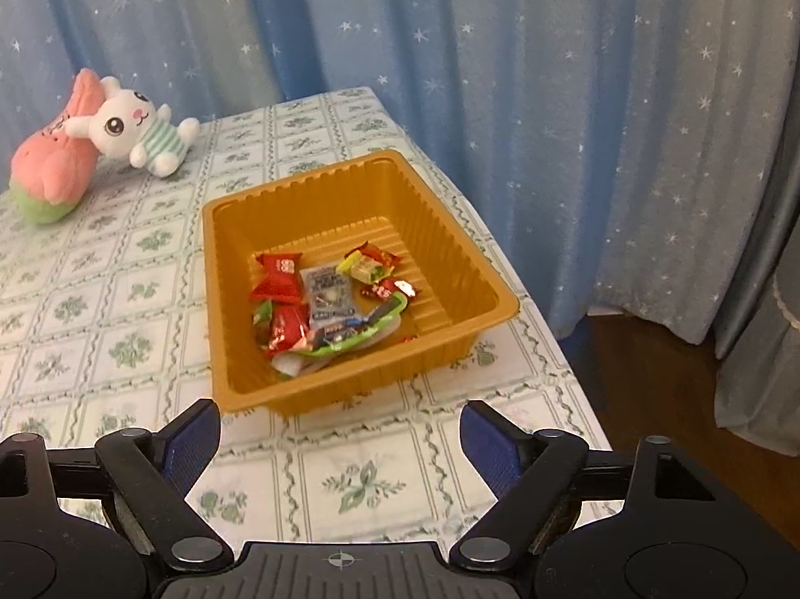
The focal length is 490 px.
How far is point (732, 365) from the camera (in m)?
0.952
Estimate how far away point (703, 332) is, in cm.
107.0
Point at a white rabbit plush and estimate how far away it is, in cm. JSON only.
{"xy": [128, 125], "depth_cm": 62.8}
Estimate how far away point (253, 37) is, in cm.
74.7
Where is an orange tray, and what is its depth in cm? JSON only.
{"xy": [321, 214], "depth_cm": 50.8}
